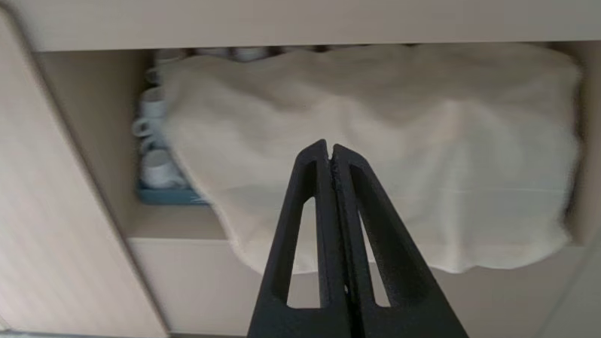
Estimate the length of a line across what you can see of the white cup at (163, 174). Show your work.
Actual size ~ 7.1 cm
Edges: (163, 150), (163, 188)
Size in pixels = 188 - 150 = 38 px
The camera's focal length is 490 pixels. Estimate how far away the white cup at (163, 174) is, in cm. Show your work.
Depth = focal length * actual size / size in pixels = 490 * 7.1 / 38 = 91.6 cm
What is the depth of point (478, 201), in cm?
81.2
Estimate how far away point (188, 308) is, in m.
1.06
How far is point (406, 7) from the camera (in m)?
0.55
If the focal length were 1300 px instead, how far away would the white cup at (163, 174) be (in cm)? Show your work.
Depth = focal length * actual size / size in pixels = 1300 * 7.1 / 38 = 242.9 cm
